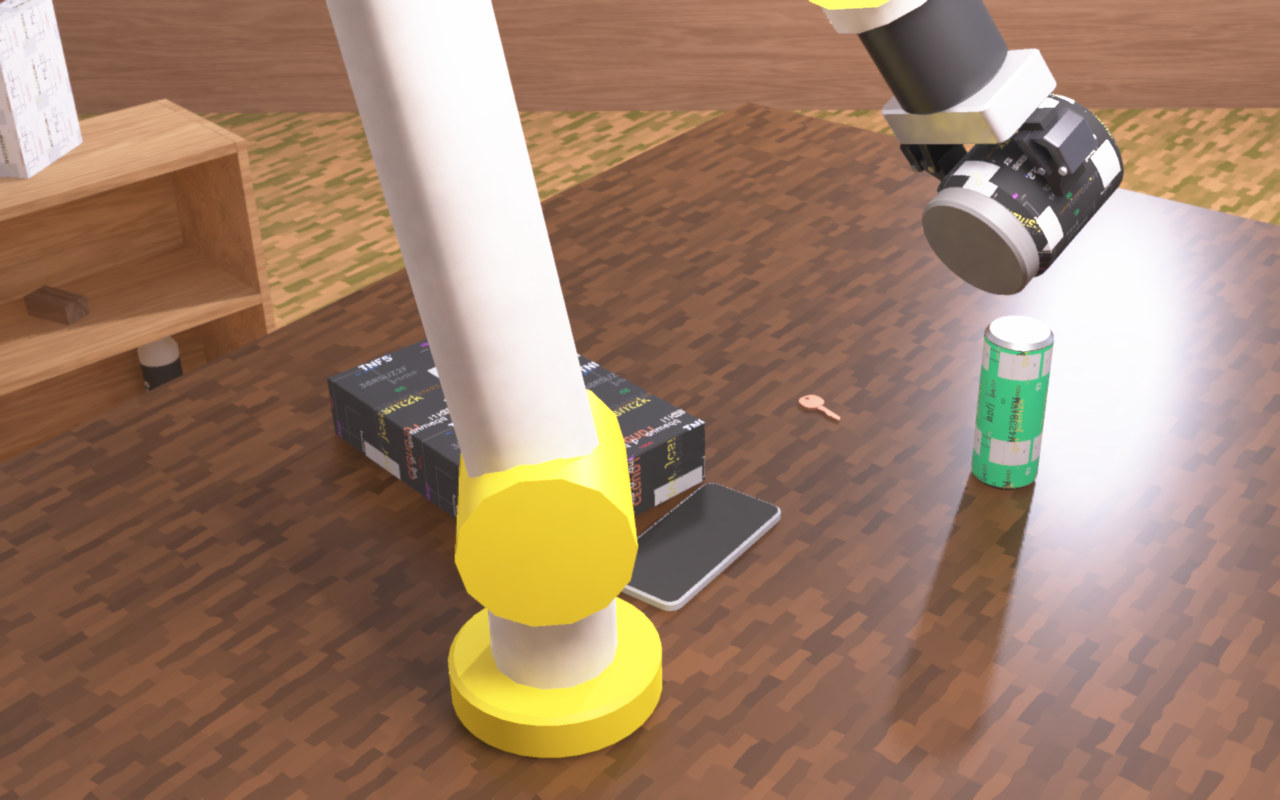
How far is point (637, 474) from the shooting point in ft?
3.945

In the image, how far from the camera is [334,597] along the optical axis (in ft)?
3.738

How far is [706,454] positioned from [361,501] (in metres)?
0.288

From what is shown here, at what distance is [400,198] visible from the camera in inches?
32.58

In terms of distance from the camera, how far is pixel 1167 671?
3.428 ft

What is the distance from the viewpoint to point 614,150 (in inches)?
176.50

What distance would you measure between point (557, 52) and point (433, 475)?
3642 mm

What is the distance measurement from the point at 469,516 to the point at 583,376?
1.365 ft

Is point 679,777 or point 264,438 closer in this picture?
point 679,777

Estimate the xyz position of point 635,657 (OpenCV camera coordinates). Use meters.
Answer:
(-0.003, 0.170, 1.018)

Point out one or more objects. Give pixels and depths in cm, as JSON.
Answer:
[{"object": "key", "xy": [816, 405], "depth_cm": 135.7}, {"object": "phone", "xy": [696, 544], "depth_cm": 117.2}]

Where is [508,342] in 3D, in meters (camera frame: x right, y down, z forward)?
(-0.074, -0.032, 0.865)

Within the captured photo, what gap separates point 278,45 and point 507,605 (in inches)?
162.01

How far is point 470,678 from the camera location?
1.003 meters

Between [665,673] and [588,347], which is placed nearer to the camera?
[665,673]

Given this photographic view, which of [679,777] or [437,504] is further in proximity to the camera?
[437,504]

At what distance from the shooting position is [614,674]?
100.3 cm

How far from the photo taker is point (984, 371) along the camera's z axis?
3.946ft
